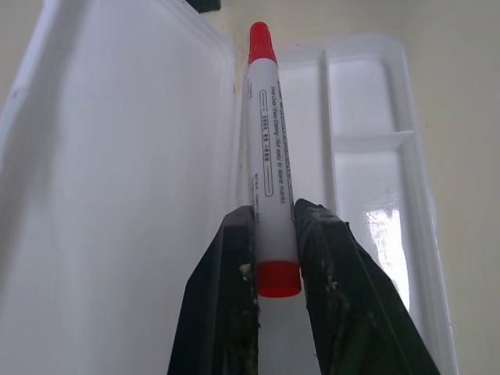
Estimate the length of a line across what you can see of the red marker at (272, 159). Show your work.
True span: about 1.3 cm
Endpoints: (249, 161), (288, 159)
Span in pixels = sqrt((288 - 249)^2 + (161 - 159)^2) = 39 px
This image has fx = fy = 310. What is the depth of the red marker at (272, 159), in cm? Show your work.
Distance from the camera = focal length * true span / span in pixels = 310 * 1.3 / 39 = 10.3 cm
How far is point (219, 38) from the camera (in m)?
0.185
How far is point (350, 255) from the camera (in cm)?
6.7
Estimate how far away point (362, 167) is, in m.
0.163
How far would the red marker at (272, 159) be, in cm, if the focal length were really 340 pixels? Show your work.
Distance from the camera = focal length * true span / span in pixels = 340 * 1.3 / 39 = 11.3 cm
